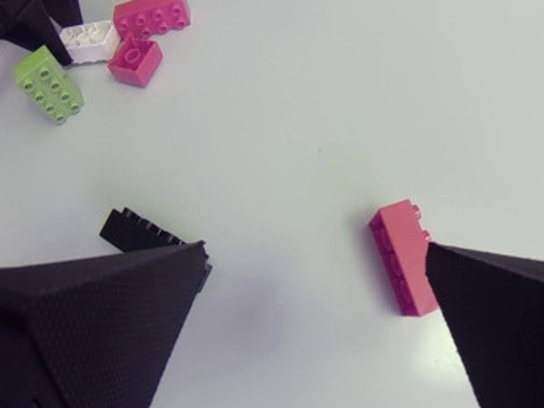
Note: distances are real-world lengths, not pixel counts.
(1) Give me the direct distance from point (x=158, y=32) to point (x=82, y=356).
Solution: They're about 11.2 in apart.
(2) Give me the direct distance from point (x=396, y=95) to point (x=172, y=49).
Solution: They're about 7.2 in apart.
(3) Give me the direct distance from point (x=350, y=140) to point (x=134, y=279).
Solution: They're about 7.3 in apart.
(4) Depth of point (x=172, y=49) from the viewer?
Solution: That's 10.6 in.
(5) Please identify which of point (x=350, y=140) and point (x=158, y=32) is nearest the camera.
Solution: Pretty sure it's point (x=350, y=140).
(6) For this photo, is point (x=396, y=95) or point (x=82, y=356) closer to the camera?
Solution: Point (x=82, y=356) is the nearer one.
